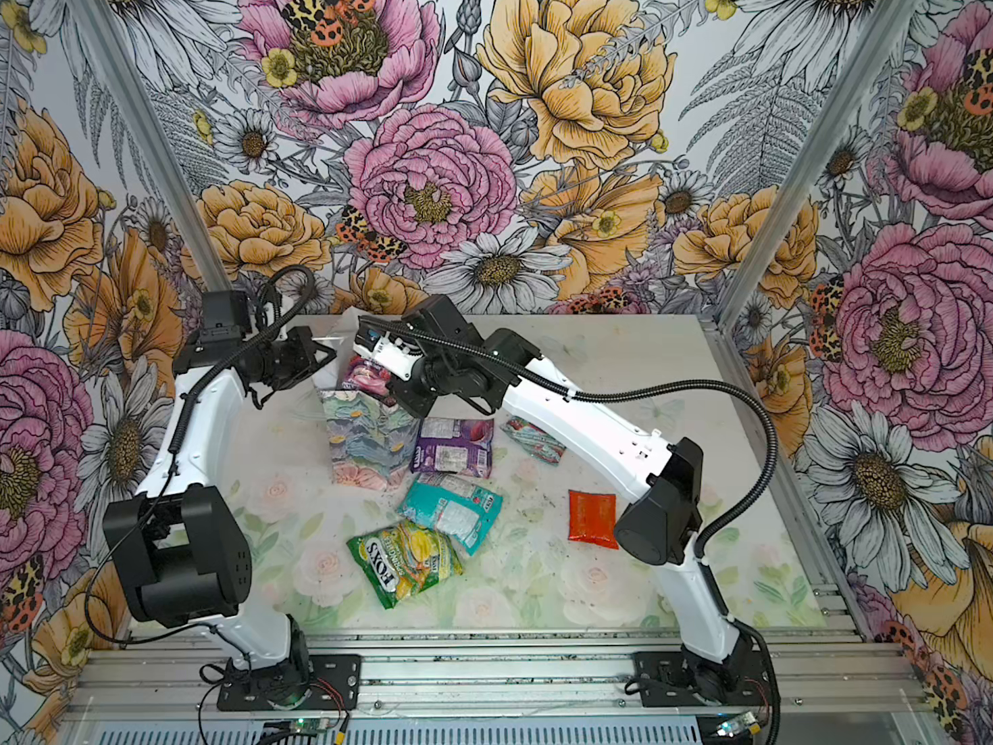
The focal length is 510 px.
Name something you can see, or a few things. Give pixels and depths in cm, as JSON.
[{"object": "green Fox's candy packet", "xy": [407, 558], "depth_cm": 84.1}]
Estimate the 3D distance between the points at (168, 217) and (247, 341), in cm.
47.4
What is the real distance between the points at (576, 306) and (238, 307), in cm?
82.1
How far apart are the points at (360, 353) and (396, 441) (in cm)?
18.9
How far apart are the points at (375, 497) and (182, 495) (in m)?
0.512
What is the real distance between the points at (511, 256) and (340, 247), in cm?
37.8
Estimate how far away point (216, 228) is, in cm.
107.6
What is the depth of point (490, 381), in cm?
57.3
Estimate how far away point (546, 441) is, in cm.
99.2
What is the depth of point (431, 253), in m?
1.131
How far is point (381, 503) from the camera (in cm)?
93.8
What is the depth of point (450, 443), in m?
0.981
